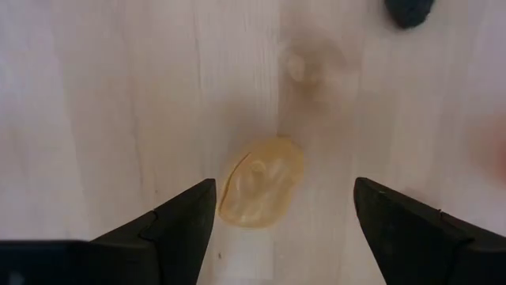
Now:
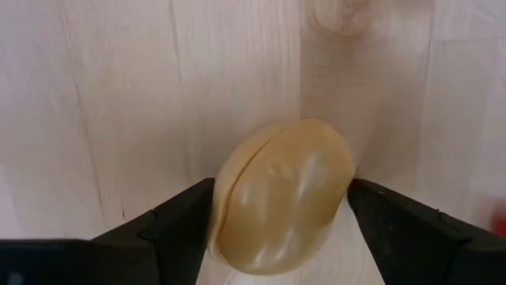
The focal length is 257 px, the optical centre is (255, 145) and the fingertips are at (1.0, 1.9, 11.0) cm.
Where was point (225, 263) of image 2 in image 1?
[222, 221]
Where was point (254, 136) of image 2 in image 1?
[245, 145]
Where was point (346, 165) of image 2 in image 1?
[302, 164]
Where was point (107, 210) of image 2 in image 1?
[145, 188]
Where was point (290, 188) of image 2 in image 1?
[264, 176]
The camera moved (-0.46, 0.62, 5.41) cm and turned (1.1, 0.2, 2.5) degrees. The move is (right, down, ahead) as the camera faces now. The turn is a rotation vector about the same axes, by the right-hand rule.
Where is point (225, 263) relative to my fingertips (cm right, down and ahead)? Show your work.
Same point in image 1: (222, 221)
Lens distortion: small
Without the rotation = (222, 221) rotated by (-1.1, -0.2, -2.5) degrees = (224, 228)
Disparity in y = 228 - 263 = -35 px
Pixels from centre = 228 - 145 = 83 px
Depth = (focal length × move down - pixels from centre × move ahead) / disparity = (257 × 0.62 - 83 × 5.41) / (-35) = (159.34 - 449.03) / (-35) = -289.69 / (-35) = 8.3 cm
Right of the camera = (x - centre x) × depth / focal length = (225 - 255) × 8.3 / 257 = -1.0 cm
Down from the camera = (y - centre y) × depth / focal length = (263 - 145) × 8.3 / 257 = 3.8 cm
From the fingertips = (right, down, depth) - fingertips = (-1.0, 3.8, 8.3) - (1.0, 1.9, 11.0) = (-2.0, 1.9, -2.7) cm
If I closed now, would that point be between the fingertips? maybe
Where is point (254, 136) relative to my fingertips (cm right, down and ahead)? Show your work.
Same point in image 1: (245, 145)
Lens distortion: small
Without the rotation = (245, 145) rotated by (-1.1, -0.2, -2.5) degrees = (244, 150)
Disparity in y = 150 - 136 = 14 px
Pixels from centre = 150 - 145 = 5 px
Depth = (focal length × move down - pixels from centre × move ahead) / disparity = (257 × 0.62 - 5 × 5.41) / 14 = (159.34 - 27.05) / 14 = 132.29 / 14 = 9.4 cm
Right of the camera = (x - centre x) × depth / focal length = (254 - 255) × 9.4 / 257 = 0.0 cm
Down from the camera = (y - centre y) × depth / focal length = (136 - 145) × 9.4 / 257 = -0.3 cm
From the fingertips = (right, down, depth) - fingertips = (0.0, -0.3, 9.4) - (1.0, 1.9, 11.0) = (-1.0, -2.2, -1.6) cm
If I closed now, would that point be between the fingertips? no
